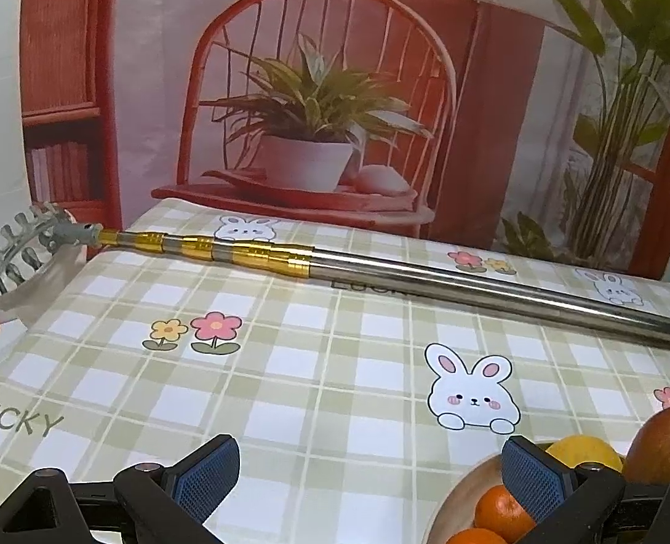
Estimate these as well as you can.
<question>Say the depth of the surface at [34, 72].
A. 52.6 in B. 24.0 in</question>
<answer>B. 24.0 in</answer>
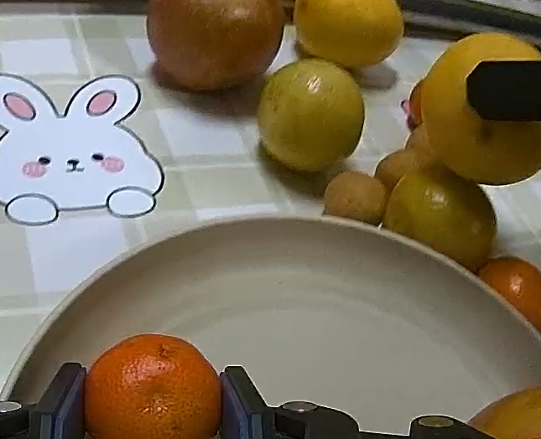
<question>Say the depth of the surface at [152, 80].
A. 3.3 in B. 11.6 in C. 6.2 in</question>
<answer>B. 11.6 in</answer>
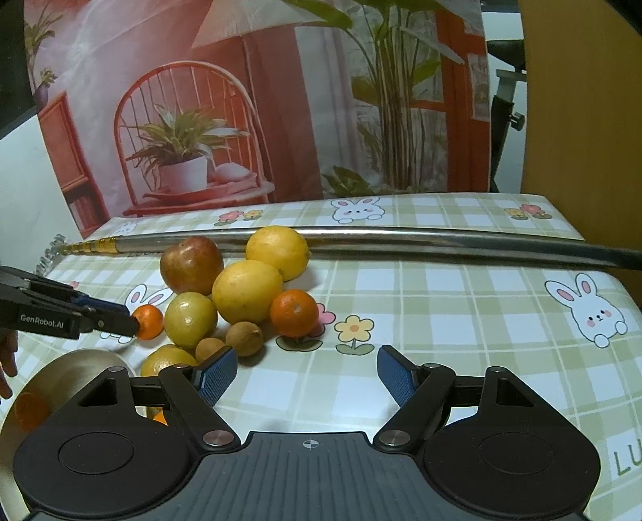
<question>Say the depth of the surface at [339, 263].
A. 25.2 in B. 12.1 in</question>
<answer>B. 12.1 in</answer>
